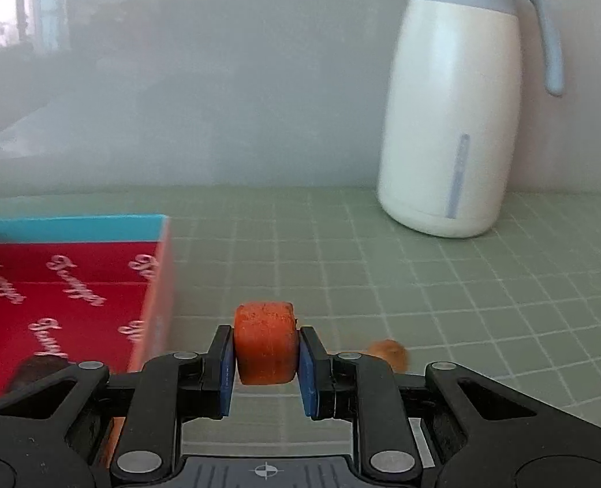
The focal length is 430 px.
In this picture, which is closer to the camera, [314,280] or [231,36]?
[314,280]

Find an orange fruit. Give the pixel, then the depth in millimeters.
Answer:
[265, 340], 128 millimeters

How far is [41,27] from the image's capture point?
15.00 inches

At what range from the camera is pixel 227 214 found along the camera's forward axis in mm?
416

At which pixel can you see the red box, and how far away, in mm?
(68,297), 289 mm

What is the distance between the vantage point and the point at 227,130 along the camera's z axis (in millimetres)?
463

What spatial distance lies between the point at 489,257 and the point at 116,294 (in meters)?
0.315

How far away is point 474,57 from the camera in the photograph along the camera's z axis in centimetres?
31.2

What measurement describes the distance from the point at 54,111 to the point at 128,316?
308 millimetres

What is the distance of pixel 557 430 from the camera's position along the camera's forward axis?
6.5 cm

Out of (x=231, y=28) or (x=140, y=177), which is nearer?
(x=231, y=28)

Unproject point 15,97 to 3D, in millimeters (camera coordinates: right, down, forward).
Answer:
(-342, -176, 417)

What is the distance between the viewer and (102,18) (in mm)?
387

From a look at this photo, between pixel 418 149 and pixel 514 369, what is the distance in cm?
20.0

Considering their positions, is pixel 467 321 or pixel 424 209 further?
pixel 424 209

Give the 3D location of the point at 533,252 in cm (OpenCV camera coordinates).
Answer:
(22.6, 0.9, 37.5)

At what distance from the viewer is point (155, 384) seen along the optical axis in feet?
0.277

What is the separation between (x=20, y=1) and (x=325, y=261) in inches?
17.62

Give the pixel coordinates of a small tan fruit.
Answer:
(388, 350)

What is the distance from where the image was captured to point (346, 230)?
39.9cm
